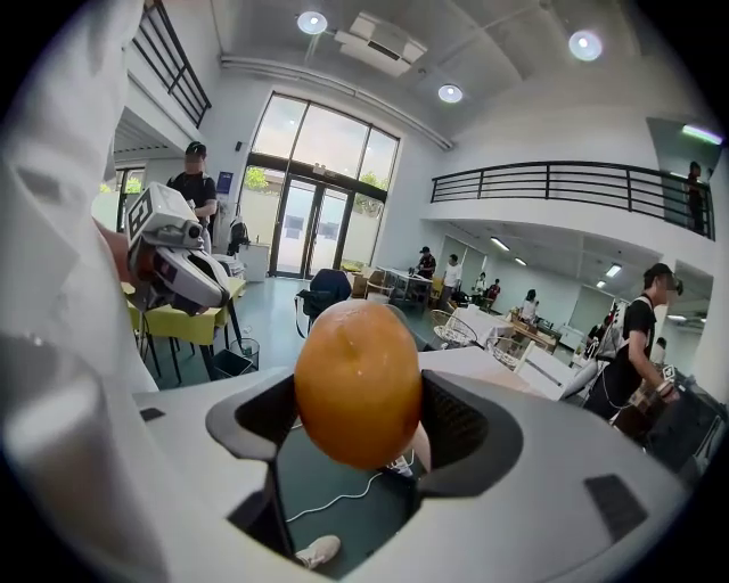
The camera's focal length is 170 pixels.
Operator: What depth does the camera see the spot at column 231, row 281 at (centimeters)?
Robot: 104.8 cm
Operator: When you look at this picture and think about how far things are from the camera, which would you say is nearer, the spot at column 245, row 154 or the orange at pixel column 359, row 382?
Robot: the orange at pixel column 359, row 382
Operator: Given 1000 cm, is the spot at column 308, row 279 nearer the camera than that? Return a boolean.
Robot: true
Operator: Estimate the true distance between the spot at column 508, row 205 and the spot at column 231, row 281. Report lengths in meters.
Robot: 4.346 m
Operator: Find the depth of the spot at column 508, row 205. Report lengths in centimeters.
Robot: 257.4 cm
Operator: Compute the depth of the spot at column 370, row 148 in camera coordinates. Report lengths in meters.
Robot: 3.755 m
